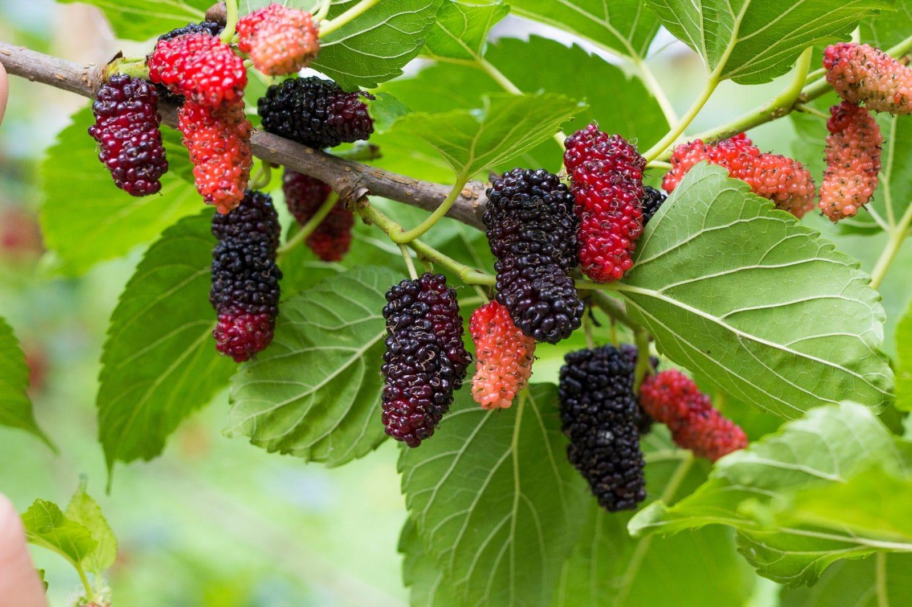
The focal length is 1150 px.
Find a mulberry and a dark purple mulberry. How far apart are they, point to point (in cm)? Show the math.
Mulberry: pixel (534, 253), depth ≈ 17.4 cm
Dark purple mulberry: pixel (422, 356), depth ≈ 17.4 cm
Difference across the image ≈ 2.3 cm
Depth difference = 17.4 - 17.4 = 0.0 cm
Total distance = √(difference across the image² + depth difference²) = √(2.3² + 0.0²) = 2.3 cm
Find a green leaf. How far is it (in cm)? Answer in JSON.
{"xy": [756, 300], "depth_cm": 18.1}
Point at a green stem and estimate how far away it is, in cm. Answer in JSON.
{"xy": [432, 216], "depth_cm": 18.4}
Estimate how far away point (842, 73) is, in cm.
18.8
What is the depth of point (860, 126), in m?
0.191
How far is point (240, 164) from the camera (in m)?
0.176
